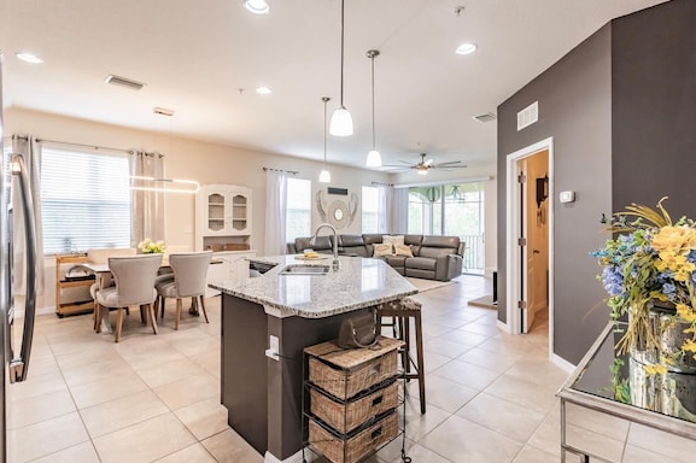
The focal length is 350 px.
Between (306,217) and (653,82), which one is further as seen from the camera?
(306,217)

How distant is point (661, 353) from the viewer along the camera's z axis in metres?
1.08

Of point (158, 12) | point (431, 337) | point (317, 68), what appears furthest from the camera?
point (431, 337)

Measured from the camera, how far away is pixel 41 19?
2.44 meters

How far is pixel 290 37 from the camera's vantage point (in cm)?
271

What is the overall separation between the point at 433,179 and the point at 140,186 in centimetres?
694

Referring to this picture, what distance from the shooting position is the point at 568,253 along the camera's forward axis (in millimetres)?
3088

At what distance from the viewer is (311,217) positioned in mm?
8233

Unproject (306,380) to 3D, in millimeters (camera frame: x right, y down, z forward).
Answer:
(-217, 784, 1864)

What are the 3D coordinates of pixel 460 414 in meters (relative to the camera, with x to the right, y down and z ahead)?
(0.76, 1.24, 2.42)

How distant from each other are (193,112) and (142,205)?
6.04ft

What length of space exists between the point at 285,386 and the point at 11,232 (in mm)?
1308

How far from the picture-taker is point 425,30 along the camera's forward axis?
2.62m

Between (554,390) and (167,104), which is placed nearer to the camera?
(554,390)

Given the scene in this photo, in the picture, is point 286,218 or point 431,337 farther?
point 286,218

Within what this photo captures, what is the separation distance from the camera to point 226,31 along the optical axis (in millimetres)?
2623

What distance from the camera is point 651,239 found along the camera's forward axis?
1065 mm

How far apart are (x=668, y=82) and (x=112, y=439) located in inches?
168

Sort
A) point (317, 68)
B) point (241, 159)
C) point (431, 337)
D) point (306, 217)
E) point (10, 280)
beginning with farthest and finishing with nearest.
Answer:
point (306, 217), point (241, 159), point (431, 337), point (317, 68), point (10, 280)

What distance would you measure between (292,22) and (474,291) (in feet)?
18.8

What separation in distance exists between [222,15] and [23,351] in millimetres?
2312

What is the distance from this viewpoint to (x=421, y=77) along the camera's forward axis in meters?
3.51

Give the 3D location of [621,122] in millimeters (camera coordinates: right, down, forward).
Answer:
(1970, -787, 2552)
